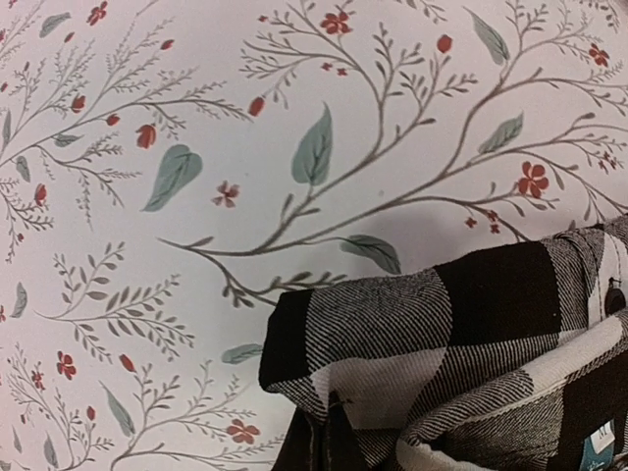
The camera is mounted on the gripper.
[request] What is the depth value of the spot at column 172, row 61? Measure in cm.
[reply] From where the picture was taken, the spot at column 172, row 61 is about 13.1 cm away.
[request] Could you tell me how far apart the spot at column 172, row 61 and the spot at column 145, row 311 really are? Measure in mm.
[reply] Straight-line distance, the spot at column 172, row 61 to the spot at column 145, row 311: 114 mm.
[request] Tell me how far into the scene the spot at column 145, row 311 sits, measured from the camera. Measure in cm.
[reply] Along the camera's viewing axis, the spot at column 145, row 311 is 13.1 cm out.
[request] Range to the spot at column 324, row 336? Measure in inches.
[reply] In camera coordinates, the spot at column 324, row 336 has a depth of 3.2 in.
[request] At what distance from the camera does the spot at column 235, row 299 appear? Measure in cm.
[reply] The spot at column 235, row 299 is at a depth of 12.7 cm.
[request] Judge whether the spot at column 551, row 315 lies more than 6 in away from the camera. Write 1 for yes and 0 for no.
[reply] 0
